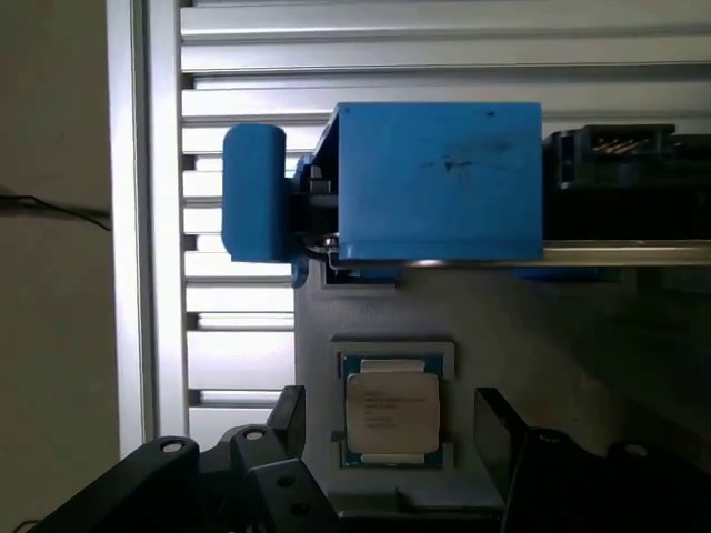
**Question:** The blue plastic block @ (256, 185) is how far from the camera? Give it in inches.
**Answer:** About 1.9 inches.

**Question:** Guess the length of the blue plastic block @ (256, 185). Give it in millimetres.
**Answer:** Estimated 15 millimetres.

